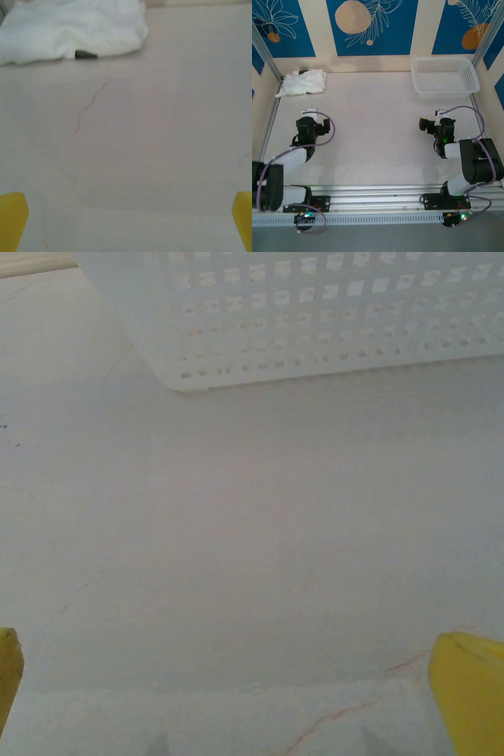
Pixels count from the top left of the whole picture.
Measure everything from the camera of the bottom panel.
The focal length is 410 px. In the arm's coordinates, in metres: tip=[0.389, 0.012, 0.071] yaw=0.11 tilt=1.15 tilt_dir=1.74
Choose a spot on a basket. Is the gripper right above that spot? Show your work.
Basket: at (326, 326)
Spot straight below the gripper: (244, 710)
Gap right in the picture ≈ 0.046 m
Gap up in the picture ≈ 0.156 m
Picture right, in the arm's axes = (cos(yaw), sin(yaw)) = (cos(0.11), sin(0.11)) = (0.994, 0.110)
Picture up, in the arm's axes = (-sin(yaw), cos(yaw)) = (-0.110, 0.994)
Move = gap right × picture right + gap up × picture up = 0.046 × (0.994, 0.110) + 0.156 × (-0.110, 0.994) = (0.029, 0.160) m
New position = tip + move = (0.389, 0.012) + (0.029, 0.160) = (0.418, 0.172) m
Distance to move = √(0.029² + 0.160²) = 0.163 m
Lined up (within 0.02 m)? 0.163 ≥ 0.02, so no
